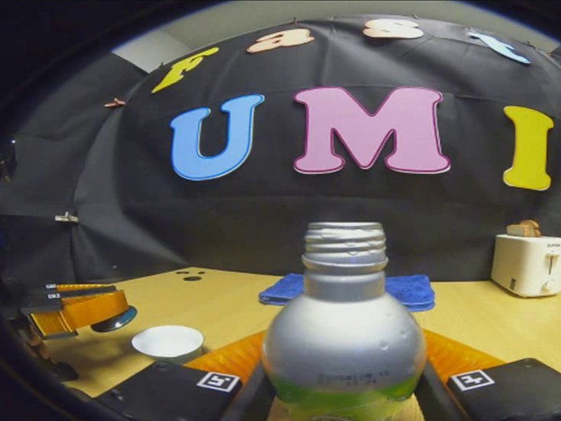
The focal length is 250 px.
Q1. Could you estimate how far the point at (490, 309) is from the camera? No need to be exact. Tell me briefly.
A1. From the lens, the point at (490, 309) is about 28cm away.

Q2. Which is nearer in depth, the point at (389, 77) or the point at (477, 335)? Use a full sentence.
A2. In the comparison between the point at (389, 77) and the point at (477, 335), the closer to the camera is the point at (477, 335).

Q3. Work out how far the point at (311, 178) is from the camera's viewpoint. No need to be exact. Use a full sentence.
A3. From the look of it, the point at (311, 178) is 61cm from the camera.

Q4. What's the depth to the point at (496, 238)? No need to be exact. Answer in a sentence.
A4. The distance from the camera to the point at (496, 238) comes out to 43cm.

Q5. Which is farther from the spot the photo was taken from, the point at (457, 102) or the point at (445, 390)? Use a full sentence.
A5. Ranking the point at (457, 102) and the point at (445, 390) by depth, the farther comes out as the point at (457, 102).

